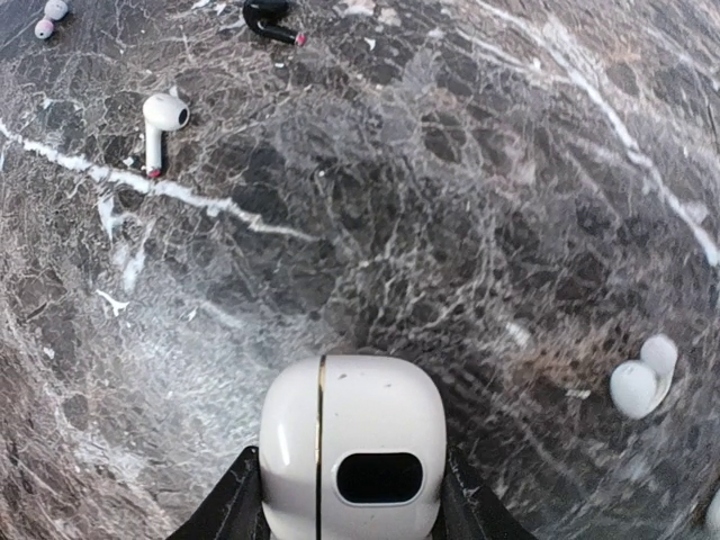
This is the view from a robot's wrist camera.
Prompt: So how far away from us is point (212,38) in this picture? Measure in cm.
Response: 13.8 cm

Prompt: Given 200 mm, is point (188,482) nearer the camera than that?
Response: yep

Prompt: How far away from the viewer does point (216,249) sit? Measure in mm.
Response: 124 mm

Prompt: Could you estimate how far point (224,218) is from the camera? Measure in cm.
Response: 12.5 cm

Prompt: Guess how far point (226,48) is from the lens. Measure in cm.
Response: 13.6 cm

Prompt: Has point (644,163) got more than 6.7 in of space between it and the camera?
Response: nope

